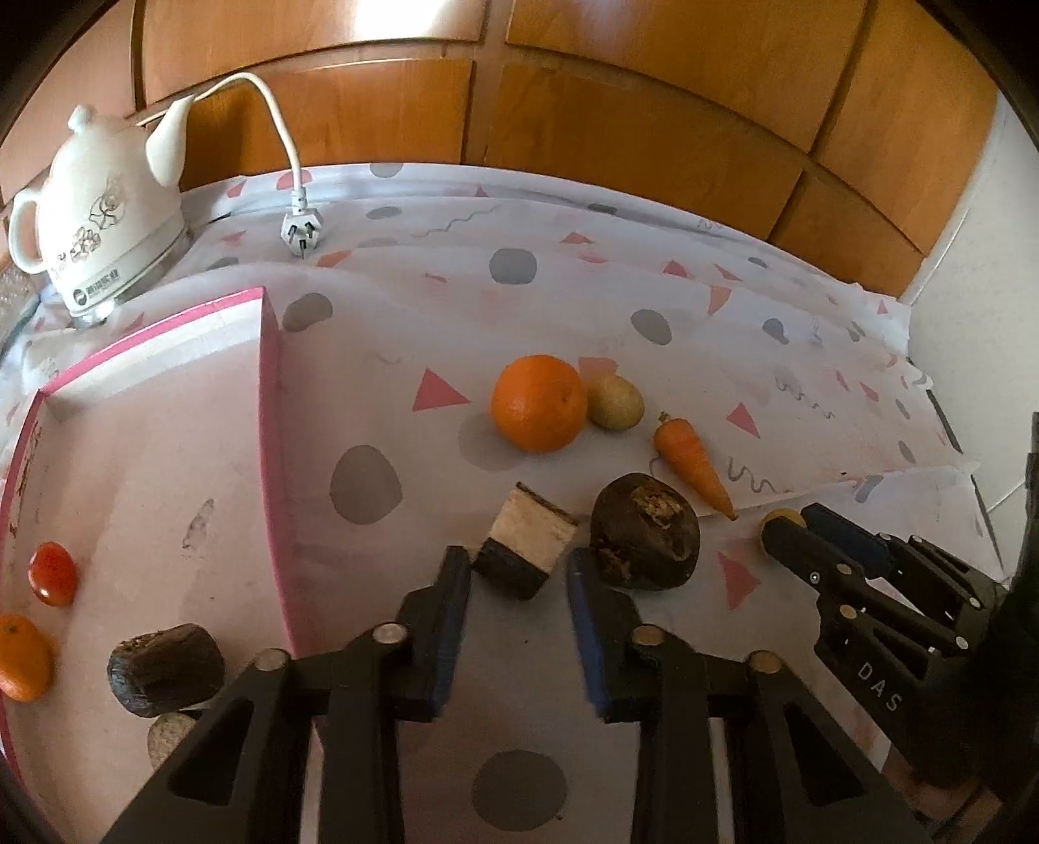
If the camera faces along -z, as in OpenGL, which would have the larger z coordinate, the cut chunk or the carrot?
the cut chunk
After spinning the image half a turn, is the carrot on the left-hand side?
yes
If a grasp were aimed at the exact centre of this view, on which side of the carrot would the gripper close, left or right?
left
